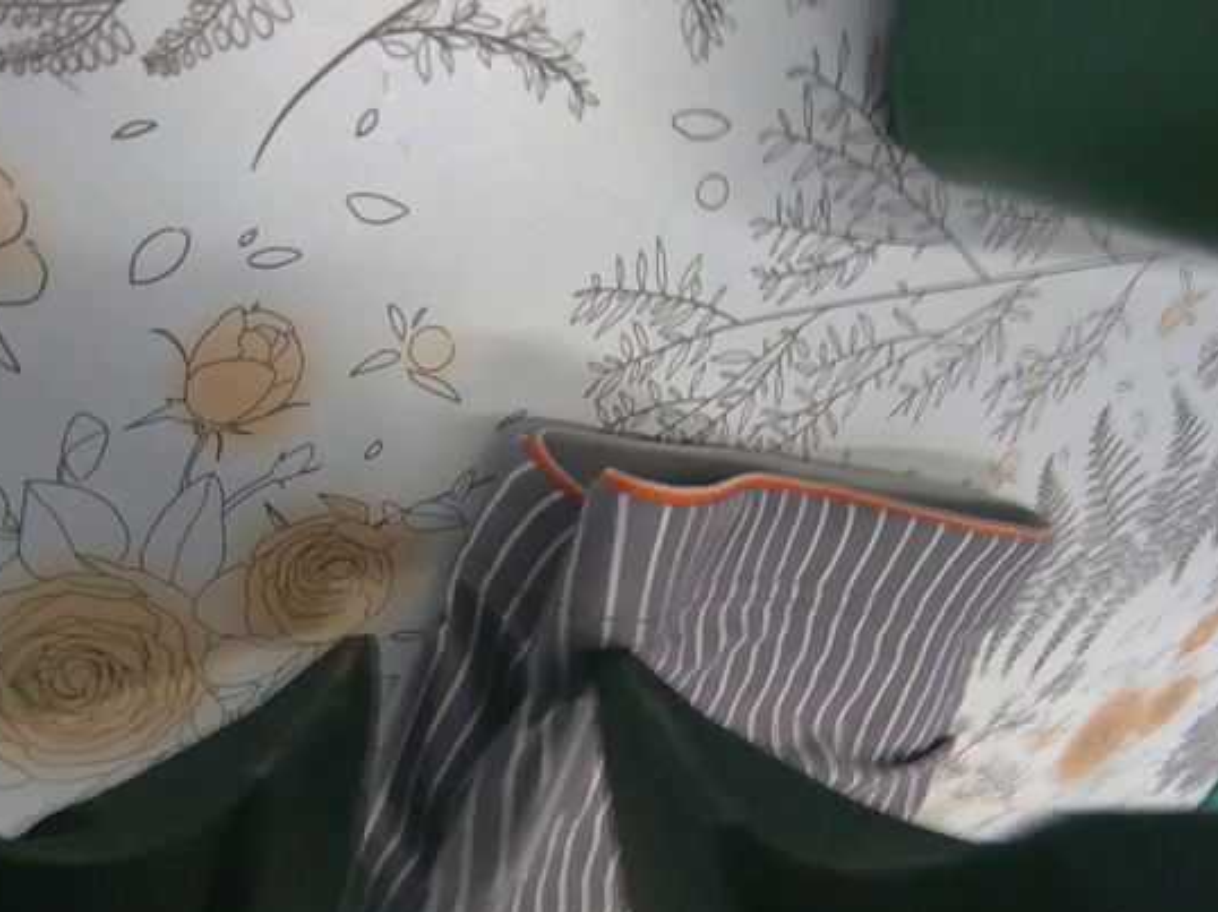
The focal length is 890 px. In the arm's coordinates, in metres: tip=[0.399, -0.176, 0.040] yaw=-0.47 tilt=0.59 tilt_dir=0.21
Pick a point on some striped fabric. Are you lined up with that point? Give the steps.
Striped fabric: at (813, 609)
Going straight down, the gripper lands at: (462, 633)
Offset right in the image ≈ 0.076 m
Offset up in the image ≈ -0.012 m, after correcting for the viewing angle (in raw pixels, the point is above the landing spot)
Image right, in the arm's axes = (cos(yaw), sin(yaw)) = (cos(-0.47), sin(-0.47)) = (0.892, -0.453)
Image up, in the arm's axes = (-sin(yaw), cos(yaw)) = (0.453, 0.892)
Move = offset right × image right + offset up × image up = 0.076 × (0.892, -0.453) + (-0.012) × (0.453, 0.892) = (0.062, -0.045) m
Target = tip + move = (0.399, -0.176) + (0.062, -0.045) = (0.461, -0.221) m
Length of the move = √(0.062² + (-0.045)²) = 0.077 m
Lined up (within 0.02 m)? 0.077 ≥ 0.02, so no
